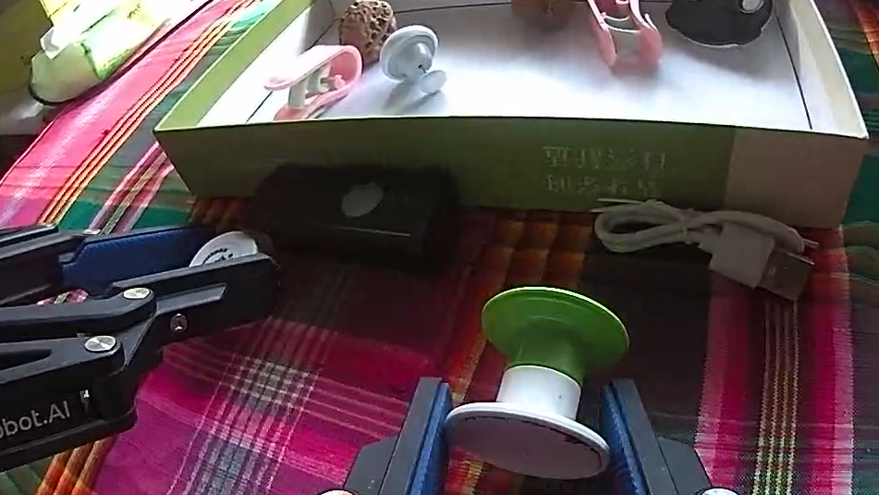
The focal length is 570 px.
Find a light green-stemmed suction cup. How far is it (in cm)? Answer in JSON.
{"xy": [552, 335], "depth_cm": 11.8}
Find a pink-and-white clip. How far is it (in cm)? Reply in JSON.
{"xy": [624, 34], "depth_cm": 20.9}
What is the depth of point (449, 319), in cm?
15.5
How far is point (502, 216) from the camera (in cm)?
17.5
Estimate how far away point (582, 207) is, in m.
0.166
